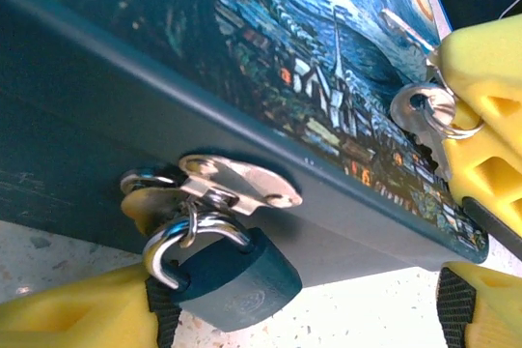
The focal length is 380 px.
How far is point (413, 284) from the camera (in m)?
0.218
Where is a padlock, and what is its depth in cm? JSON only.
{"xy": [230, 283], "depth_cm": 7.5}
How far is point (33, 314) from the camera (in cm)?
6.6
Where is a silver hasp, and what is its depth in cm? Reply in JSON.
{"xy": [230, 187], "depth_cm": 6.0}
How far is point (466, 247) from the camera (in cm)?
9.2
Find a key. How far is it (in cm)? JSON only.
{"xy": [423, 109], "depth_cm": 8.6}
